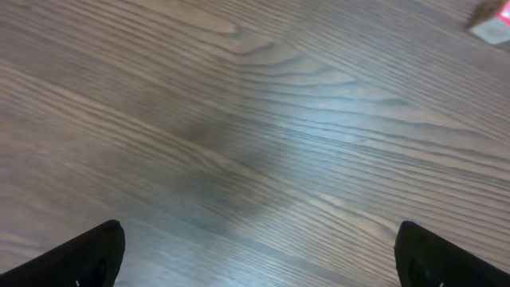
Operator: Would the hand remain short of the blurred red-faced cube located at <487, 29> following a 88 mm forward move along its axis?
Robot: yes
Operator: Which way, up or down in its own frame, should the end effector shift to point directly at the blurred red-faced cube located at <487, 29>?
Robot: up
